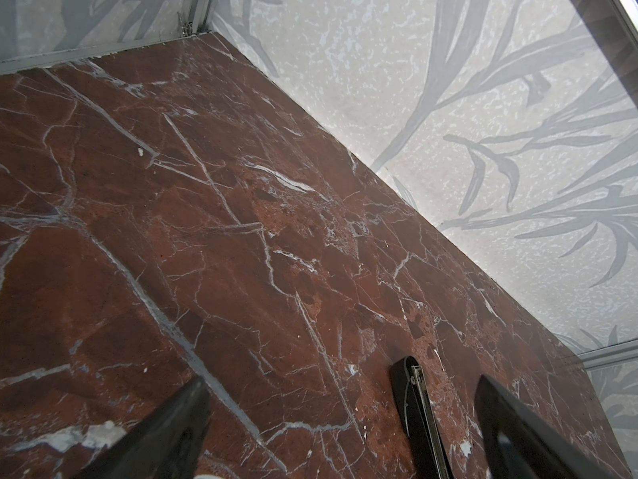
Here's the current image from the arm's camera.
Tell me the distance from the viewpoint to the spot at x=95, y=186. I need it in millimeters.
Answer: 228 millimetres
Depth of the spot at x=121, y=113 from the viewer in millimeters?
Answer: 274 millimetres
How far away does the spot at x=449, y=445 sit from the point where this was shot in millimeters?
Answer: 287 millimetres
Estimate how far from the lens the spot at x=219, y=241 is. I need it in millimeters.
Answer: 262 millimetres
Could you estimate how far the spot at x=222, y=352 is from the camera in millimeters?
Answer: 214 millimetres
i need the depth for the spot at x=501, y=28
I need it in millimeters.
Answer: 376 millimetres
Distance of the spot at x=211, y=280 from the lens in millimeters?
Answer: 239 millimetres
